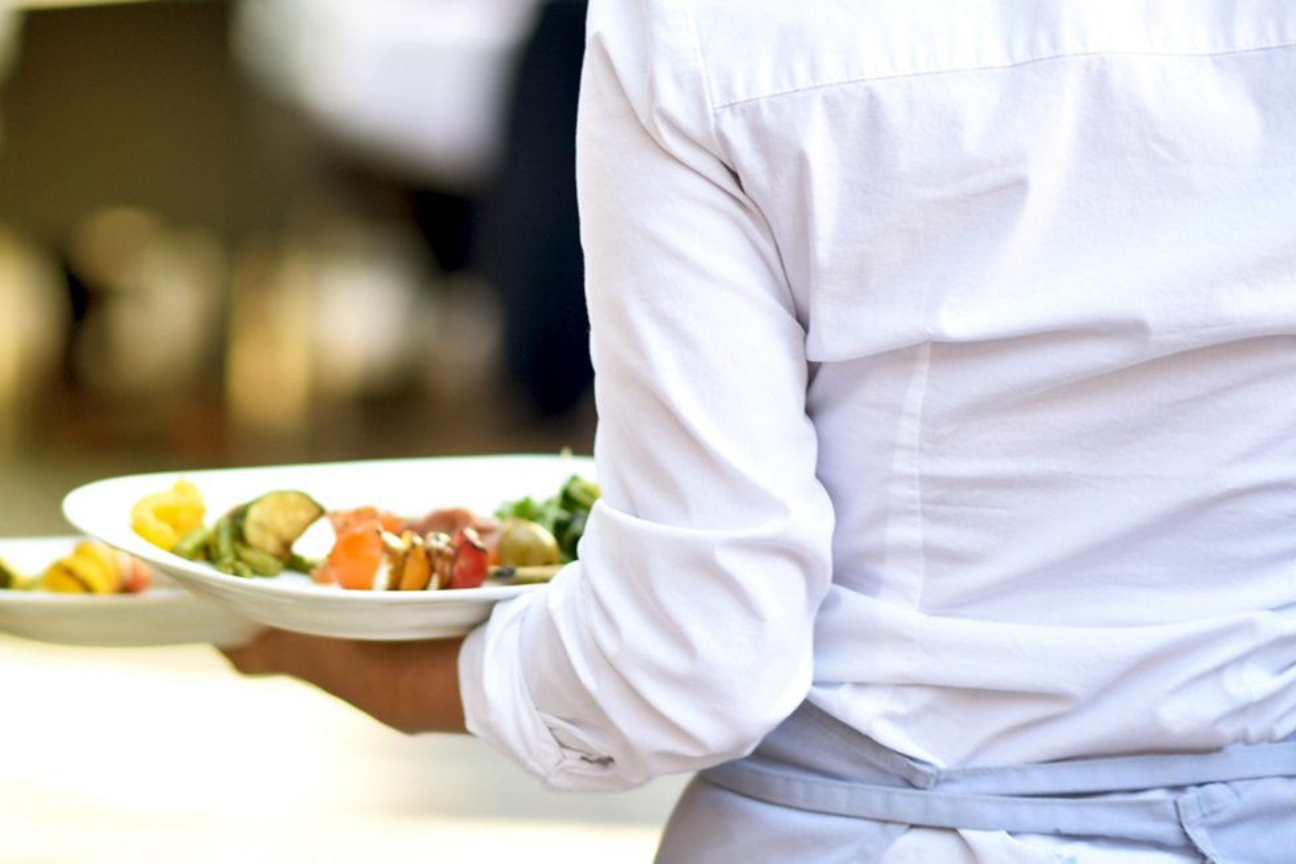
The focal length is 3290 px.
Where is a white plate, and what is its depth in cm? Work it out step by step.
Pixel: (332, 493)
Endpoints: (77, 528), (592, 471)
Apparent size = √((592 − 77)² + (528 − 471)²) = 518 px
Physical size ≈ 26.0 cm
Depth = focal length × physical size ÷ apparent size = 3290 × 26.0 ÷ 518 = 165.1 cm
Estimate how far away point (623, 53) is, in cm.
137.2
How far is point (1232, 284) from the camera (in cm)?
135.3
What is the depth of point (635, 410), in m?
1.395
